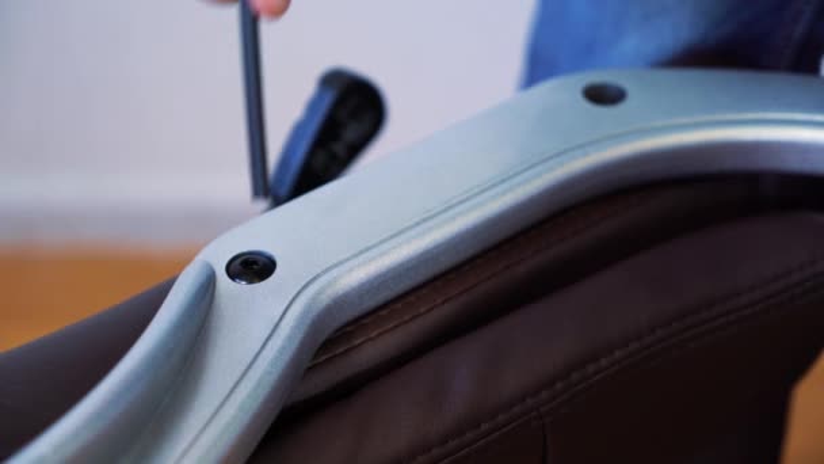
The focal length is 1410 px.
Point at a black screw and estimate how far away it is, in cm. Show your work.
Pixel: (251, 267)
Edge pixels: (227, 270), (277, 265)
Apparent span = sqrt((277 - 227)^2 + (270 - 265)^2) = 50 px
Real span: about 1.3 cm
Depth = focal length * real span / apparent span = 1410 * 1.3 / 50 = 36.7 cm
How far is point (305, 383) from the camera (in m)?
0.359
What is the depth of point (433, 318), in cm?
37.4
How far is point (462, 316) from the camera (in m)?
0.378
